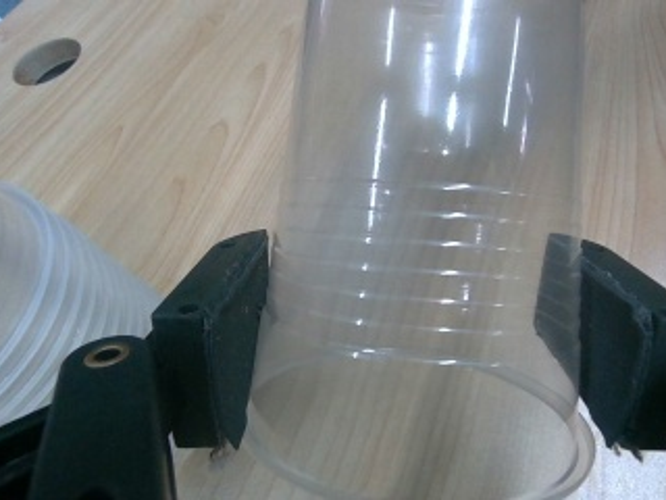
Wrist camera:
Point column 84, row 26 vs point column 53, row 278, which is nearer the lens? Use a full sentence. Depth-wise, of point column 84, row 26 and point column 53, row 278, the nearer is point column 53, row 278.
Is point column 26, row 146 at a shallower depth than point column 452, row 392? no
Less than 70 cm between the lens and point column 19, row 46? yes
